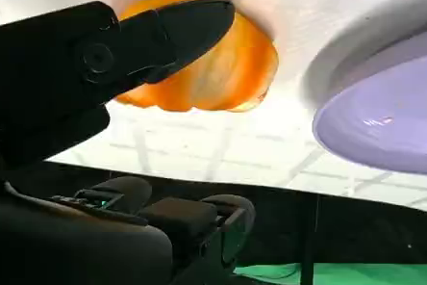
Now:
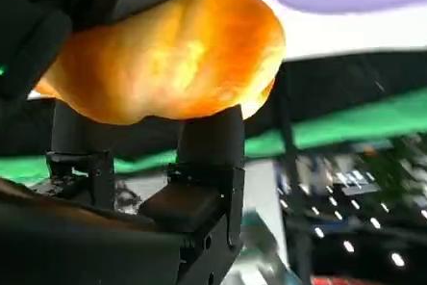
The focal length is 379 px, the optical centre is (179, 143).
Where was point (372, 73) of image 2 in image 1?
[405, 235]
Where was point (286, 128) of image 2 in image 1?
[306, 263]
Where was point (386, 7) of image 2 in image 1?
[416, 171]
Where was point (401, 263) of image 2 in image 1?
out of view
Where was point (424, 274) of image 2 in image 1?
out of view
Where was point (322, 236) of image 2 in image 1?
out of view
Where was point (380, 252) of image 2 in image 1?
out of view
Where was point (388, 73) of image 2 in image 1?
[419, 237]
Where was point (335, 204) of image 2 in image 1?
out of view
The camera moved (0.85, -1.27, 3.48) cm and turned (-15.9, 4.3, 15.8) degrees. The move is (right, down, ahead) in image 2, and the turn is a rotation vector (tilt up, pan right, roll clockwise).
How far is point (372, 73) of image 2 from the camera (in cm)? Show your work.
Match in image 1: (405, 235)
Lens distortion: small
With the camera's turn undone = (405, 235) rotated by (15.9, -4.3, -15.8) degrees = (368, 70)
Disparity in x = 368 - 372 = -4 px, too small to triangulate
Depth ≈ 77.1 cm
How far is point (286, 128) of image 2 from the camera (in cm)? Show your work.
Match in image 1: (306, 263)
Lens distortion: small
With the camera's turn undone = (306, 263) rotated by (15.9, -4.3, -15.8) degrees = (284, 121)
Disparity in y = 121 - 128 = -7 px, too small to triangulate
Depth ≈ 75.5 cm
